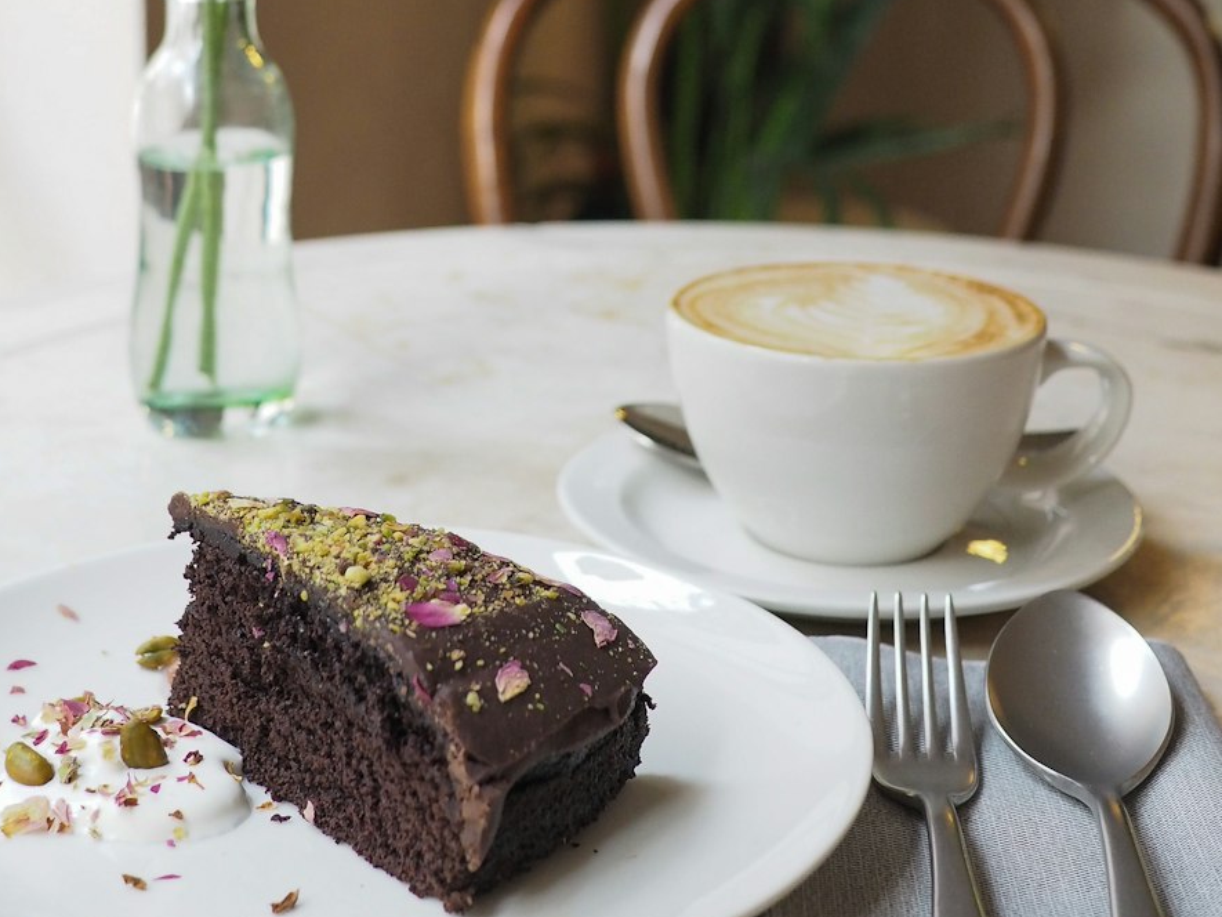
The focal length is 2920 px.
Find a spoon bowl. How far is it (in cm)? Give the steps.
Location: (1081, 695)
Opposite edges: (1026, 606), (1137, 785)
Apparent size = √((1137 − 1026)² + (785 − 606)²) = 211 px
Real size ≈ 4.8 cm
Distance = focal length × real size ÷ apparent size = 2920 × 4.8 ÷ 211 = 66.4 cm
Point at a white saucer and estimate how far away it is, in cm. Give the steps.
Location: (746, 568)
Opposite edges: (564, 507), (1127, 557)
Apparent size = √((1127 − 564)² + (557 − 507)²) = 565 px
Real size ≈ 14.8 cm
Distance = focal length × real size ÷ apparent size = 2920 × 14.8 ÷ 565 = 76.5 cm
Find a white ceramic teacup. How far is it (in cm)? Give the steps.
Location: (873, 401)
Opposite edges: (678, 385), (1123, 419)
Apparent size = √((1123 − 678)² + (419 − 385)²) = 446 px
Real size ≈ 11.4 cm
Distance = focal length × real size ÷ apparent size = 2920 × 11.4 ÷ 446 = 74.6 cm
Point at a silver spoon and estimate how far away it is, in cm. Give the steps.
Location: (680, 445)
Opposite edges: (617, 414), (1070, 437)
Apparent size = √((1070 − 617)² + (437 − 414)²) = 454 px
Real size ≈ 12.7 cm
Distance = focal length × real size ÷ apparent size = 2920 × 12.7 ÷ 454 = 81.7 cm
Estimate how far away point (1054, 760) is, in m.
0.643
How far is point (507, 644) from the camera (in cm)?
61.3
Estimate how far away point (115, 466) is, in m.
0.823
